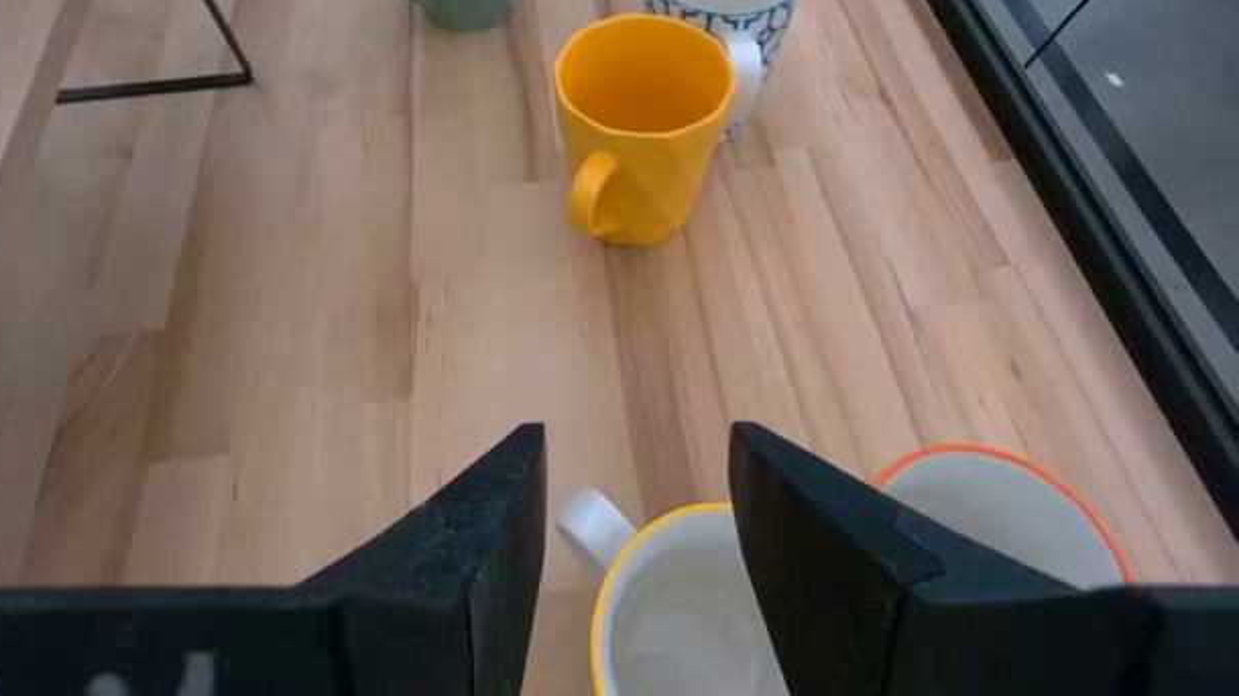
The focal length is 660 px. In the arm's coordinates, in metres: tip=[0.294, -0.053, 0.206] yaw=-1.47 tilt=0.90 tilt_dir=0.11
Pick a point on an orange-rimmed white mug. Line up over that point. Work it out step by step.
Orange-rimmed white mug: at (979, 489)
Going straight down, the gripper lands at: (628, 577)
Offset right in the image ≈ 0.124 m
Offset up in the image ≈ 0.031 m
Image right, in the arm's axes = (cos(yaw), sin(yaw)) = (cos(-1.47), sin(-1.47)) = (0.101, -0.995)
Image up, in the arm's axes = (-sin(yaw), cos(yaw)) = (0.995, 0.101)
Move = offset right * image right + offset up * image up = 0.124 * (0.101, -0.995) + 0.031 * (0.995, 0.101) = (0.043, -0.120) m
Goal = tip + move = (0.294, -0.053) + (0.043, -0.120) = (0.337, -0.173) m
Length of the move = sqrt(0.043^2 + (-0.120)^2) = 0.127 m
Already lined up (within 0.02 m)? 0.127 >= 0.02, so no
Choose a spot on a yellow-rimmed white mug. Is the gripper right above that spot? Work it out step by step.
Yellow-rimmed white mug: at (680, 635)
Going straight down, the gripper lands at: (628, 577)
Offset right in the image ≈ 0.022 m
Offset up in the image ≈ -0.009 m
Image right, in the arm's axes = (cos(yaw), sin(yaw)) = (cos(-1.47), sin(-1.47)) = (0.101, -0.995)
Image up, in the arm's axes = (-sin(yaw), cos(yaw)) = (0.995, 0.101)
Move = offset right * image right + offset up * image up = 0.022 * (0.101, -0.995) + (-0.009) * (0.995, 0.101) = (-0.007, -0.023) m
Goal = tip + move = (0.294, -0.053) + (-0.007, -0.023) = (0.287, -0.076) m
Length of the move = sqrt((-0.007)^2 + (-0.023)^2) = 0.024 m
Lined up (within 0.02 m)? 0.024 >= 0.02, so no
